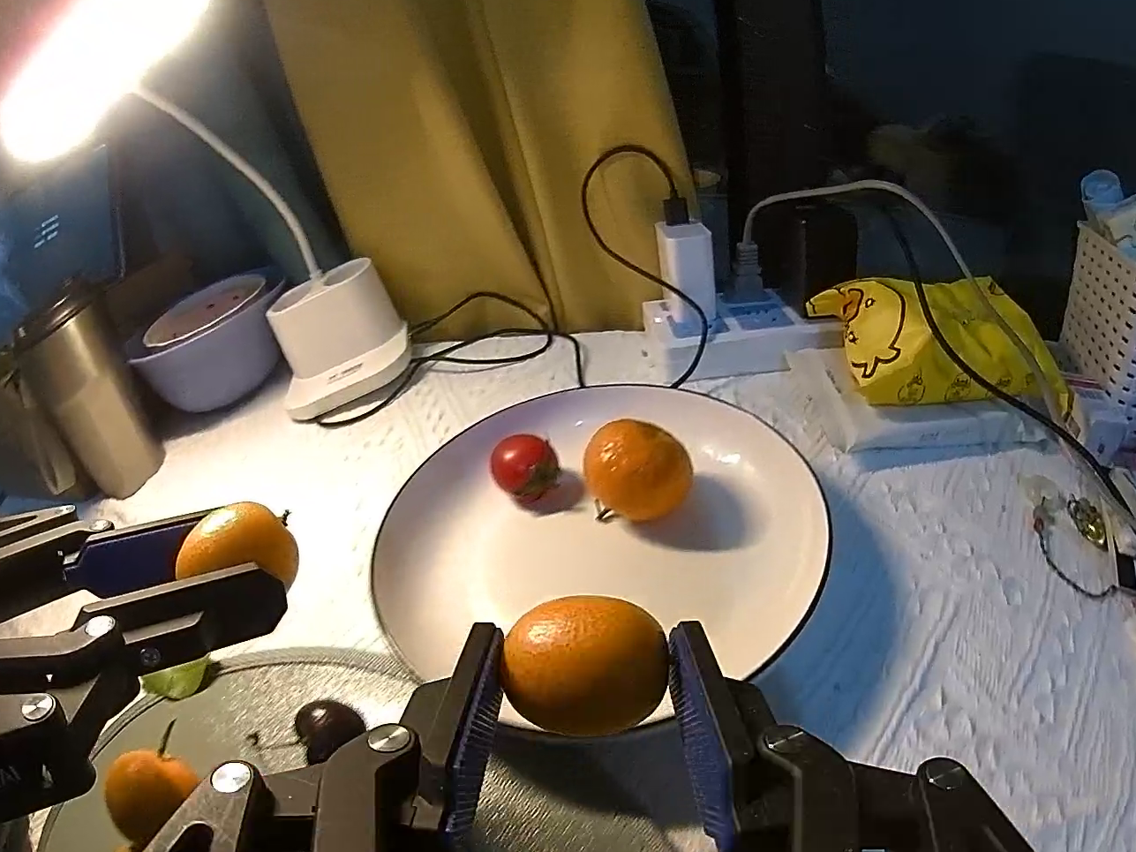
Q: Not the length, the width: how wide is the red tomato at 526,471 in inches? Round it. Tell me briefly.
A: 1in, roughly.
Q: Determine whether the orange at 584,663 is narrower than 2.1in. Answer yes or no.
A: Yes.
